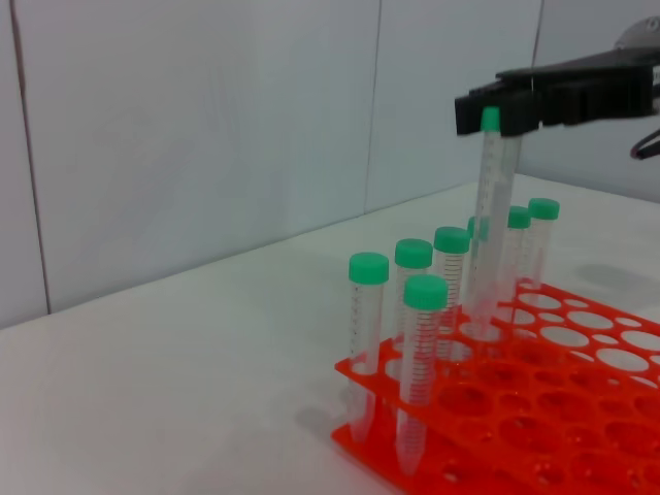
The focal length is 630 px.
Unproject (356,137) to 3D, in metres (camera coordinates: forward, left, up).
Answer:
(0.720, -0.038, 0.129)

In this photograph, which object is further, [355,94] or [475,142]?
[475,142]

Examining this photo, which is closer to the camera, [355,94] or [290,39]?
[290,39]

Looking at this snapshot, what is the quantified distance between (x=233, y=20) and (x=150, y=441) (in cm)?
36.7

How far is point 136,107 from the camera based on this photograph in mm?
516

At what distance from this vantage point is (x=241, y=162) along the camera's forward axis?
611 millimetres

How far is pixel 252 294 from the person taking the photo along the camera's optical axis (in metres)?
0.552

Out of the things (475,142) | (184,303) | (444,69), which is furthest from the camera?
(475,142)

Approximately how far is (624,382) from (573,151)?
688 mm

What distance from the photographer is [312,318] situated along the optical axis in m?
0.517

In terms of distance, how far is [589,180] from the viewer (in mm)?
963

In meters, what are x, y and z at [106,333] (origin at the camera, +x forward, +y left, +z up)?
(0.478, 0.164, -0.063)

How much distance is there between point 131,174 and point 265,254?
16.4 cm

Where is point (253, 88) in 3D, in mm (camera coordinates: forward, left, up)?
(593, 66, 153)

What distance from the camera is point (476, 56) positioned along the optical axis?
33.25 inches

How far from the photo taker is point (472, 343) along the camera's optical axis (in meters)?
0.389

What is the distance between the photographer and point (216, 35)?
1.796ft

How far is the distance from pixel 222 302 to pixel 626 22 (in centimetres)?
70.5

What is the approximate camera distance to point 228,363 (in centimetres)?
44.7

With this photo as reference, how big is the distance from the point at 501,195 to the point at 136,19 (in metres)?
0.315

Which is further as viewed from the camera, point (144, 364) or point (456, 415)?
point (144, 364)

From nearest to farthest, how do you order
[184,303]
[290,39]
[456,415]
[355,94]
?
1. [456,415]
2. [184,303]
3. [290,39]
4. [355,94]

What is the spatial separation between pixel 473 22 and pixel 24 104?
57.6 cm
